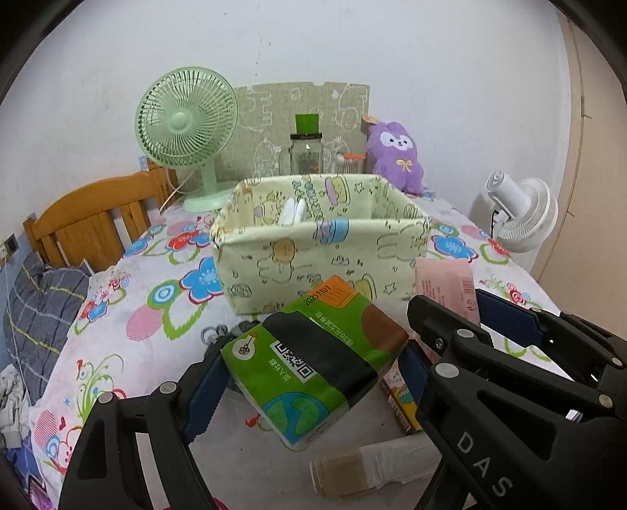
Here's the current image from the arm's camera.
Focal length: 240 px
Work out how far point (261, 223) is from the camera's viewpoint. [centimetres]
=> 33.3 cm
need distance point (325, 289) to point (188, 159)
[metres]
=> 0.442 m
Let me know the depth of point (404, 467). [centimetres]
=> 11.2 cm
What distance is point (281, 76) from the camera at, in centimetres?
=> 46.8 cm
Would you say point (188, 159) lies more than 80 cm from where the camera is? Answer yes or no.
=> No
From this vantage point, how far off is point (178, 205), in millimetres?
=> 540 mm
